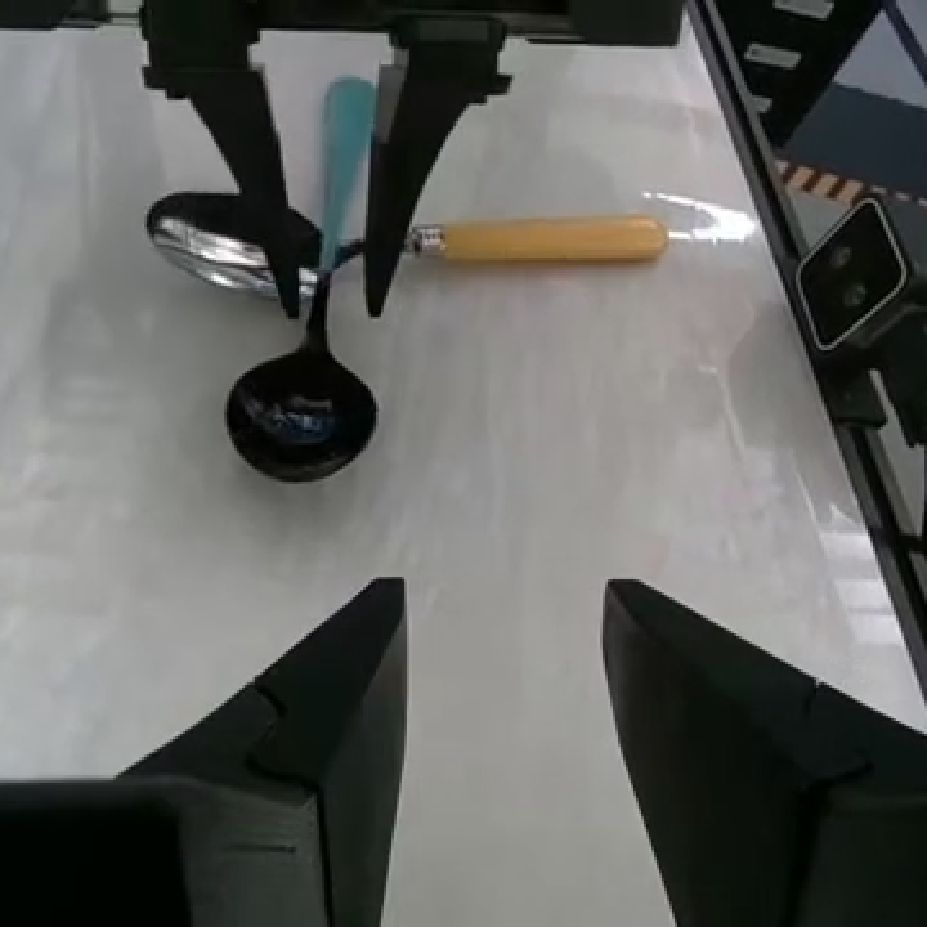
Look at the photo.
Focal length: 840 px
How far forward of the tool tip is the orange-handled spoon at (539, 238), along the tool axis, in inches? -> Approximately 8.4 in.
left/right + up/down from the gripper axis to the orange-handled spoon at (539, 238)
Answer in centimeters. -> 2.8 cm to the right, 3.2 cm up.
